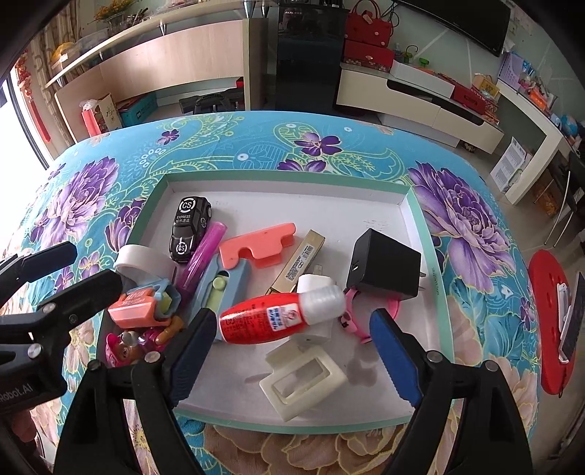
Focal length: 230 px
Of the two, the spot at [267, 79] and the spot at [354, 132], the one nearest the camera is the spot at [354, 132].
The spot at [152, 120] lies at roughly 115.7 cm from the camera.
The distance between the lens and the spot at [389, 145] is 30.6 cm.
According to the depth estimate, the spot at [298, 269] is 17.8 cm from the camera.
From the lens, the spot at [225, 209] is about 23.3 cm away.
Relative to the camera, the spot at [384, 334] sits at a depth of 9.3 cm.
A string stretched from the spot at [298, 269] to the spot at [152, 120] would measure 167.8 cm.
